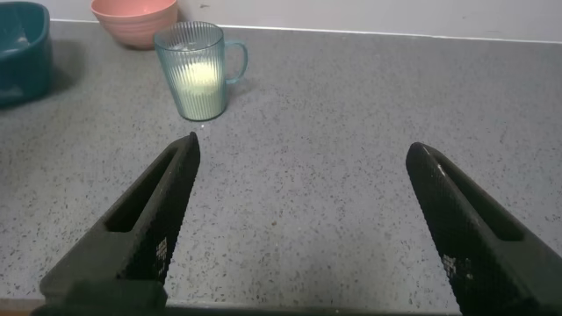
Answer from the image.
Question: How distant is the spot at pixel (193, 75) from the spot at pixel (128, 100)?
Options: 15.1 centimeters | 31.7 centimeters
Answer: 15.1 centimeters

Question: Estimate depth: the spot at pixel (187, 214).
Options: 51.7 centimeters | 29.9 centimeters
Answer: 29.9 centimeters

Question: Compared with the spot at pixel (464, 103), is the spot at pixel (281, 44) closer to the camera?
Options: Yes | No
Answer: No

Question: distance camera the spot at pixel (104, 189)
Options: 31.7 centimeters | 44.8 centimeters
Answer: 31.7 centimeters

Question: Compute the depth of the spot at pixel (193, 75) in camera coordinates.
Options: 59.7 centimeters | 34.5 centimeters | 19.9 centimeters
Answer: 34.5 centimeters

Question: how far is it the spot at pixel (104, 189) to the spot at pixel (187, 214)
Options: 24.6 centimeters | 16.0 centimeters | 6.8 centimeters | 10.5 centimeters
Answer: 10.5 centimeters

Question: Which one is farther, camera-wise: the spot at pixel (128, 100) or the spot at pixel (232, 211)?
Options: the spot at pixel (232, 211) | the spot at pixel (128, 100)
Answer: the spot at pixel (128, 100)

